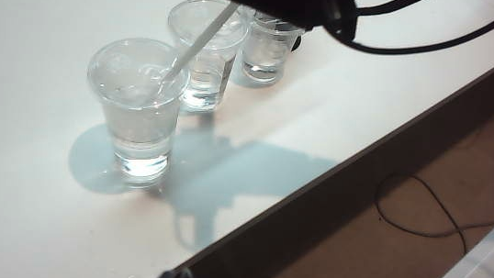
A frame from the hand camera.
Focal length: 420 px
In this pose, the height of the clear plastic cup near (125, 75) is 5.9 inches.
